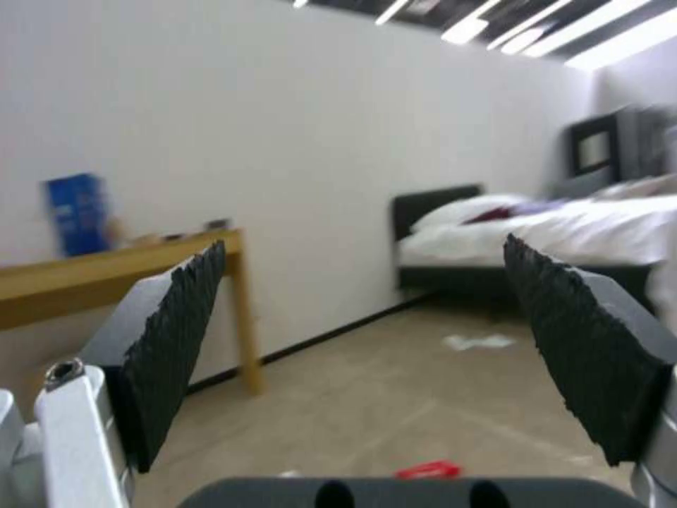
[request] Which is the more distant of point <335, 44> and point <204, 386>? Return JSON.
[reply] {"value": "point <335, 44>"}
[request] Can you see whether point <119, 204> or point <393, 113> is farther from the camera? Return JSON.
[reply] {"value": "point <393, 113>"}
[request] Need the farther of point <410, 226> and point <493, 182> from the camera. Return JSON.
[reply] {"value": "point <493, 182>"}
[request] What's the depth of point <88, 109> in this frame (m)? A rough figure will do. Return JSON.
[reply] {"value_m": 2.0}
